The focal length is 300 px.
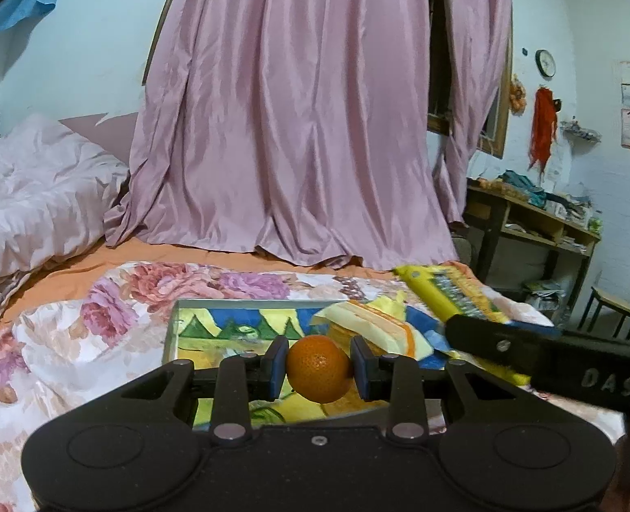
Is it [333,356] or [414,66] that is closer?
[333,356]

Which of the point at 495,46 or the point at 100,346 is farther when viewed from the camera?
the point at 495,46

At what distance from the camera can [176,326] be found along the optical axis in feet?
1.16

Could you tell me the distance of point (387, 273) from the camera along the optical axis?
2.838ft

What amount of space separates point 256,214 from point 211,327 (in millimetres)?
558

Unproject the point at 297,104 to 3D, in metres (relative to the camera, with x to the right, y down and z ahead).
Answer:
(-0.055, -0.468, 0.858)

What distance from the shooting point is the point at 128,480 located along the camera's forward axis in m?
0.04

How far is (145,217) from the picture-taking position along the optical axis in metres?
0.81

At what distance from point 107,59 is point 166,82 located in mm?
505

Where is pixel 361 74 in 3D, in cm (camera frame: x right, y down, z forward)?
(15.2, -60.8, 88.2)

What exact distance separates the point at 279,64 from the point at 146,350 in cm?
88.5

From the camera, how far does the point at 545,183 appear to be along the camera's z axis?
5.079 feet

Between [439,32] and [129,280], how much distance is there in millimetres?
1538

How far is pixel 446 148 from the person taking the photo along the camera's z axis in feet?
4.10

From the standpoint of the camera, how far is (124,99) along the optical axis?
0.96 meters

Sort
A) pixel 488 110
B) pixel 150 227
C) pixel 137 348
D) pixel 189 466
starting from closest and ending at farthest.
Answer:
pixel 189 466, pixel 137 348, pixel 150 227, pixel 488 110

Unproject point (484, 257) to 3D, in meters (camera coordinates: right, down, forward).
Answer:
(0.720, 0.000, 1.159)

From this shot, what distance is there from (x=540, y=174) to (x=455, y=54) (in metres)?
1.03

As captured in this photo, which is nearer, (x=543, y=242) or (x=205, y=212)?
(x=205, y=212)

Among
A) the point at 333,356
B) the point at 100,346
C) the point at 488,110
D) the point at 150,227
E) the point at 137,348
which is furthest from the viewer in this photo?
the point at 488,110

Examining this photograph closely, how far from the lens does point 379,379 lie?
0.10 meters

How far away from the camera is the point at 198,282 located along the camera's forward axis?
1.603 ft

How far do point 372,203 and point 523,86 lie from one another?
4.614 ft
